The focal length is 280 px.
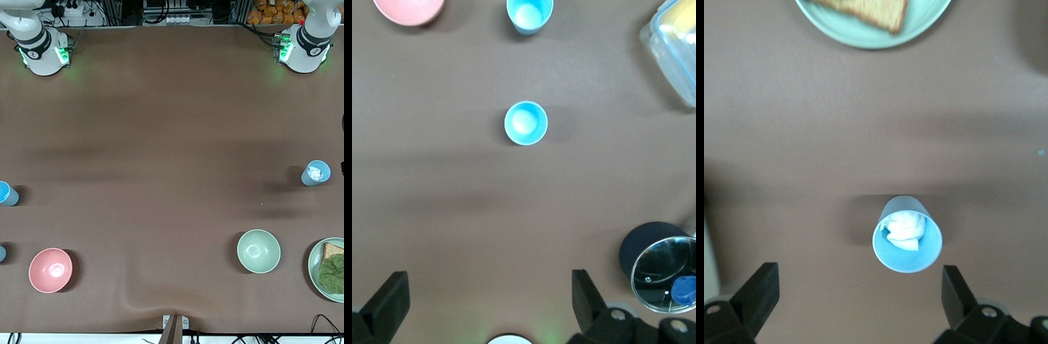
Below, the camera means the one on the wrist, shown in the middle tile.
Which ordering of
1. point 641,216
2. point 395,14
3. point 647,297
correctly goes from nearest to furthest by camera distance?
point 395,14 → point 647,297 → point 641,216

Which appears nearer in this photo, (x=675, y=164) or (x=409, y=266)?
(x=675, y=164)

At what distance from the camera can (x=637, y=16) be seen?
0.533 m

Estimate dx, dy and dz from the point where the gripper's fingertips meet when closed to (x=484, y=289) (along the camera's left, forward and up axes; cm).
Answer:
(7.7, 49.8, -22.2)

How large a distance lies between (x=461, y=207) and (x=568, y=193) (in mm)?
238

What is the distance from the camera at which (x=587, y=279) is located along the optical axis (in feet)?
0.451

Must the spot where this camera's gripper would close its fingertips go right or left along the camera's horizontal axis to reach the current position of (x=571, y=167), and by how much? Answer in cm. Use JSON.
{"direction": "right", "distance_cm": 12.0}

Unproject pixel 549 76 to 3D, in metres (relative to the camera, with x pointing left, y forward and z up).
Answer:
(-0.052, 0.556, 0.191)

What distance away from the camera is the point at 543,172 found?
1.966 feet

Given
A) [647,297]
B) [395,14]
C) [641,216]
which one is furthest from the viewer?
[641,216]

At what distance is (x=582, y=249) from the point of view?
0.640 metres

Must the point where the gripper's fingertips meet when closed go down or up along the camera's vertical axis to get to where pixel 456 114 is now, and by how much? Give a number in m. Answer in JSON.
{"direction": "up", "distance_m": 0.180}

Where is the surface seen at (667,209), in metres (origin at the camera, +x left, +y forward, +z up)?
(-0.314, 0.622, -0.083)

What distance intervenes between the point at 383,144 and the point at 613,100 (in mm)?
491

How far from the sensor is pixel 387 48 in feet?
1.761

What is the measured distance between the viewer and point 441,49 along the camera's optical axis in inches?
21.24

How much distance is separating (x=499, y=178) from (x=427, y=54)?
0.291 m

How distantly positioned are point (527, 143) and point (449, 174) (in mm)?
186

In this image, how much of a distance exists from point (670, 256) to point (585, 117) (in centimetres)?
32.5

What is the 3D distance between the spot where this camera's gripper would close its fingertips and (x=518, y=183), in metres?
0.442

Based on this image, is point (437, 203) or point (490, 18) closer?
point (490, 18)

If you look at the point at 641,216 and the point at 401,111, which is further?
the point at 641,216

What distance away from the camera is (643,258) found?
566 millimetres

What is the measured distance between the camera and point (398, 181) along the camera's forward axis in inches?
23.55

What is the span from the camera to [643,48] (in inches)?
21.54

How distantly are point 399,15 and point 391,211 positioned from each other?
1.333 feet

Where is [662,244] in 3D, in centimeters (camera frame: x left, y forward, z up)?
(-27.5, 56.3, -14.4)
